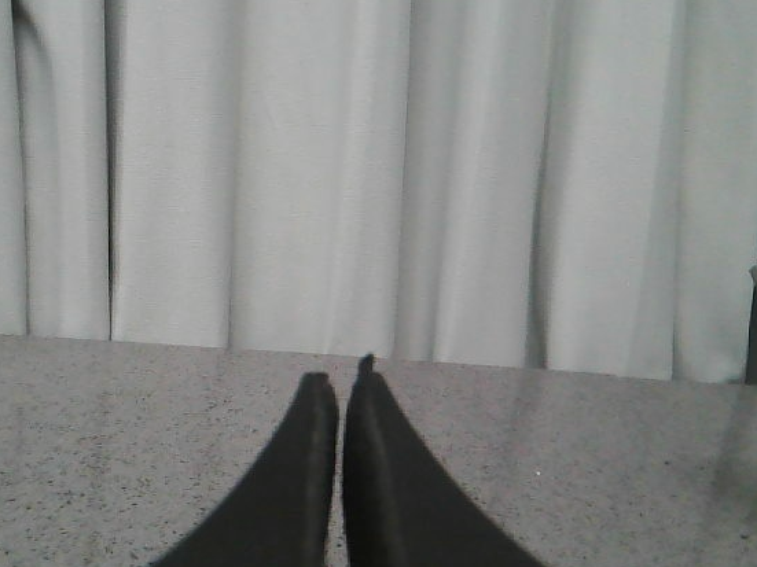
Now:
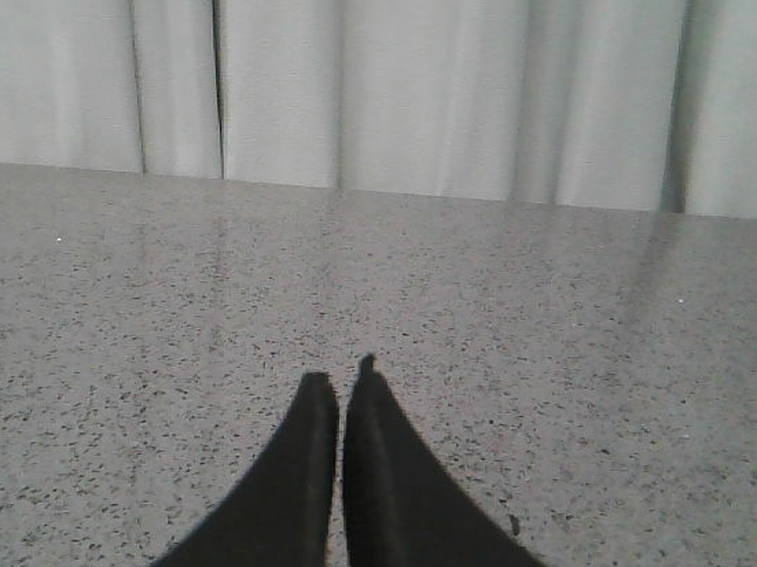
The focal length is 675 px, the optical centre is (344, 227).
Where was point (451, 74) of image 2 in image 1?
[336, 246]
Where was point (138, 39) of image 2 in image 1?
[31, 205]
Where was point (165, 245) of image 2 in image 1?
[44, 427]
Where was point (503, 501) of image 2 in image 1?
out of view
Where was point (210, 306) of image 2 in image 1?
[87, 506]
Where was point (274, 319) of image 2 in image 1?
[152, 518]
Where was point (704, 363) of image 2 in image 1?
[553, 548]
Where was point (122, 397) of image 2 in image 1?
out of view
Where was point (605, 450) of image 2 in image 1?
out of view
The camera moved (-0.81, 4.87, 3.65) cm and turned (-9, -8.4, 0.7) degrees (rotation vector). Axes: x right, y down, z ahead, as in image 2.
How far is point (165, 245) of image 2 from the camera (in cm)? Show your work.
Same point in image 1: (44, 427)
Lens distortion: small
Without the rotation = (44, 427) rotated by (9, 8.4, -0.7) degrees = (165, 311)
Shift in y = 311 - 245 = 66 px
Pixels from centre = 311 - 227 = 84 px
Depth = (focal length × move down - pixels from centre × move ahead) / shift = (675 × 4.87 - 84 × 3.65) / 66 = (3287.25 - 306.6) / 66 = 2980.65 / 66 = 45.2 cm
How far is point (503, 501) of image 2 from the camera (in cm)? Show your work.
Same point in image 1: out of view, so can't triangulate
Depth ≈ 24.5 cm
